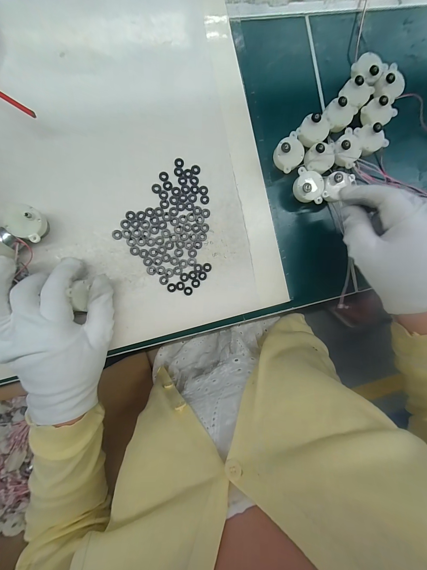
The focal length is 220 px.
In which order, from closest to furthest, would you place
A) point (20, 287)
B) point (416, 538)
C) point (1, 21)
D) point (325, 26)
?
point (416, 538), point (20, 287), point (1, 21), point (325, 26)

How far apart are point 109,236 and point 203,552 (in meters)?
0.270

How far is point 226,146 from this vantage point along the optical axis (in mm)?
263

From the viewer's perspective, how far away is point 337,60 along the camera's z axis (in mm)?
279

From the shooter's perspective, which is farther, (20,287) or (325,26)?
(325,26)

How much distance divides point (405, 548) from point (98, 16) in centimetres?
49.5

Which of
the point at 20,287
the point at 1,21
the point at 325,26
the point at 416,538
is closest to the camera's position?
the point at 416,538

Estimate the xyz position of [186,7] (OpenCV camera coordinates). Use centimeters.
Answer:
(-3.0, -30.8, 24.7)

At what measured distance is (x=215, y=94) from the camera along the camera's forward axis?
0.848ft

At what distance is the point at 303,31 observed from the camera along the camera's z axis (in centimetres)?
27.0

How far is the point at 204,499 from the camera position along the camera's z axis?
16.0 centimetres

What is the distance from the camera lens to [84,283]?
224mm

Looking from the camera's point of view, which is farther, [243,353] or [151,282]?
[243,353]

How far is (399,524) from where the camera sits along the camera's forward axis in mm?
128

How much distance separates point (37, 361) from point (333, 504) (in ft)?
0.817

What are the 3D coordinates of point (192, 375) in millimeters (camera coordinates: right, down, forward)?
(-28, 121, 297)

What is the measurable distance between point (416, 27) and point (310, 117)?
216 millimetres

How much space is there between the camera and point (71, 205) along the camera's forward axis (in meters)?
0.238

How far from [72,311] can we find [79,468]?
0.621 ft

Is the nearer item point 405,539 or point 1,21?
point 405,539

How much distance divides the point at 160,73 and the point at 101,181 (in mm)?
139

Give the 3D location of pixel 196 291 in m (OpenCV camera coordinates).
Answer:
(-0.021, 0.008, 0.262)

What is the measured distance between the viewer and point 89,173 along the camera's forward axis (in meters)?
0.241
